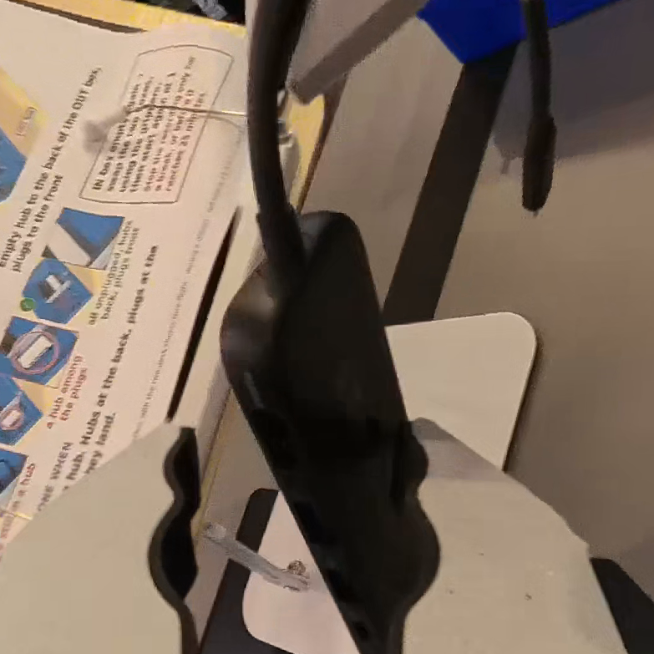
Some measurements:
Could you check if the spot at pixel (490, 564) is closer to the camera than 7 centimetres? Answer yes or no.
no

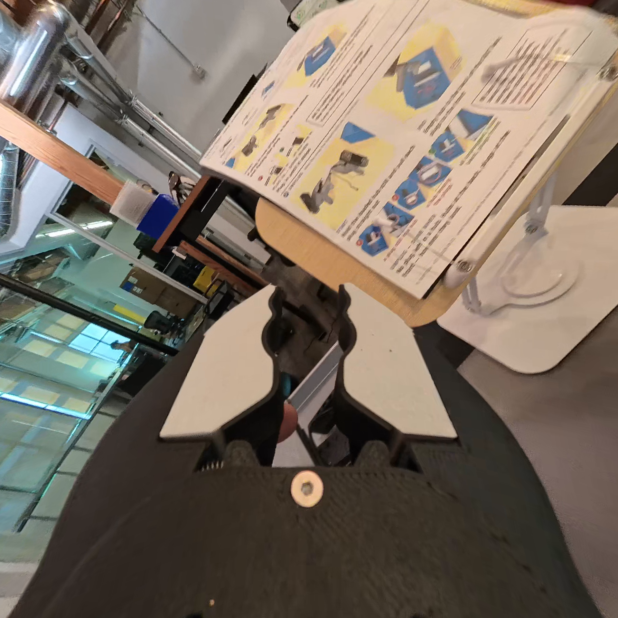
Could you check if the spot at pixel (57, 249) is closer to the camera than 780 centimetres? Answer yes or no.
yes

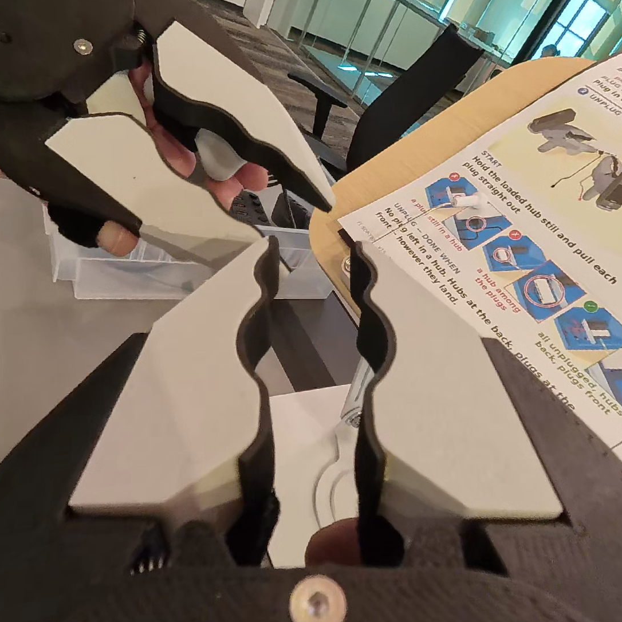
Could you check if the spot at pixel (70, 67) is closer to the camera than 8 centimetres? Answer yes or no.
no

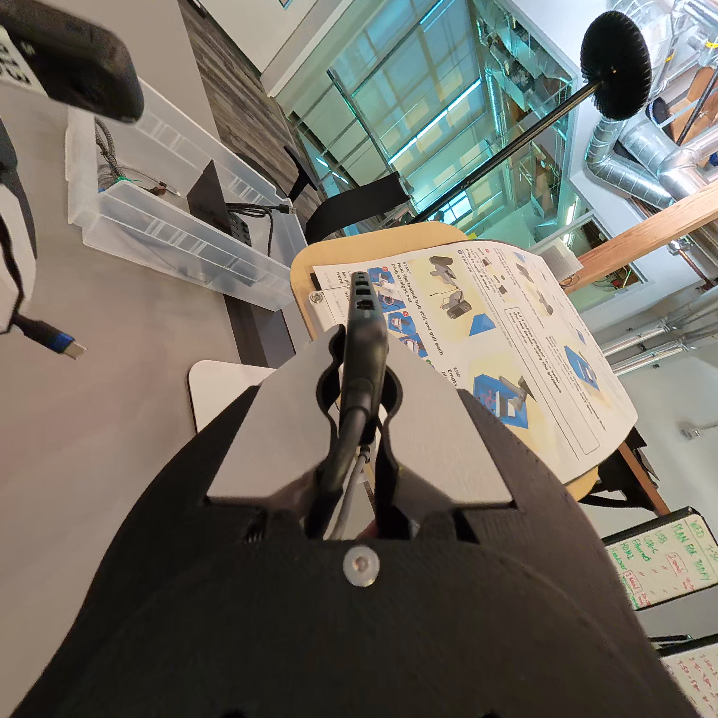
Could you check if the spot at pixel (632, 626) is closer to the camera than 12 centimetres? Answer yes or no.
yes

